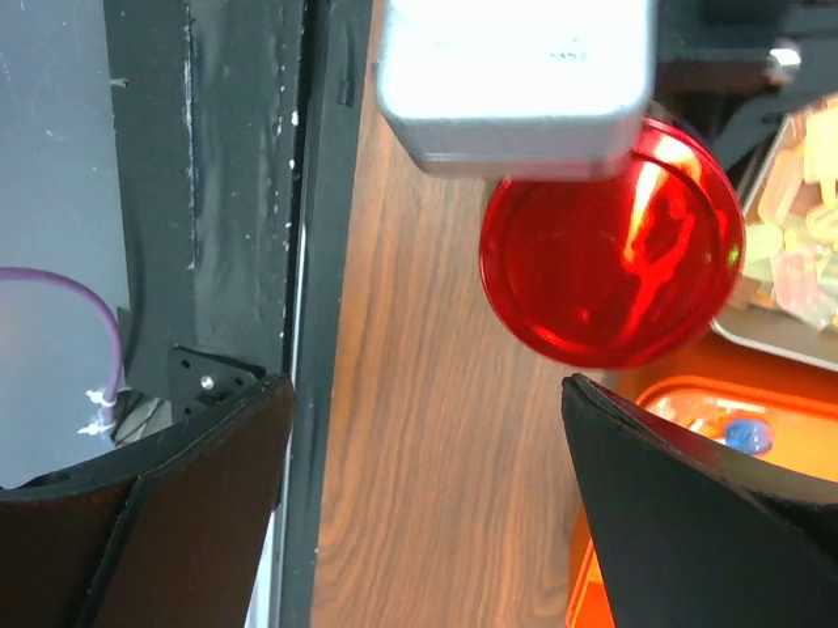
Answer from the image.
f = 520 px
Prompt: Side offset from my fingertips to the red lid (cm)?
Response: Right 4.4 cm.

